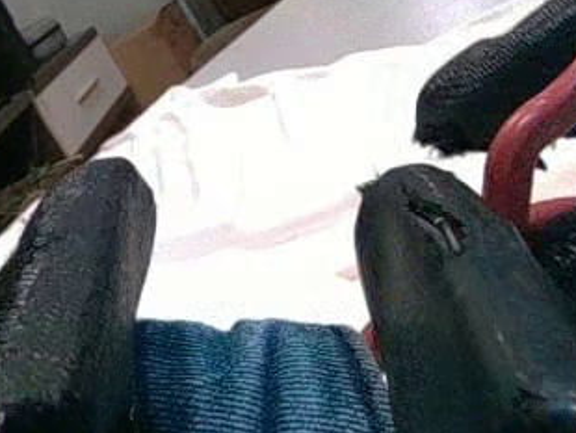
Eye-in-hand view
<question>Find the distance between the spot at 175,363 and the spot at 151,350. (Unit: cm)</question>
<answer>0.4 cm</answer>
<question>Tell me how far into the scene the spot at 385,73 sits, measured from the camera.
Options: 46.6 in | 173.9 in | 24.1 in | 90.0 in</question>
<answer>24.1 in</answer>
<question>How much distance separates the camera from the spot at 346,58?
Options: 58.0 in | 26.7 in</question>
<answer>26.7 in</answer>
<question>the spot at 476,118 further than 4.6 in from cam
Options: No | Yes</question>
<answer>Yes</answer>
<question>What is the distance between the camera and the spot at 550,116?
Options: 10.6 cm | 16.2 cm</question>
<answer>10.6 cm</answer>
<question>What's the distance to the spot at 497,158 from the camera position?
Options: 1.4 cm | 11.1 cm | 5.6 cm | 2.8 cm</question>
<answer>11.1 cm</answer>
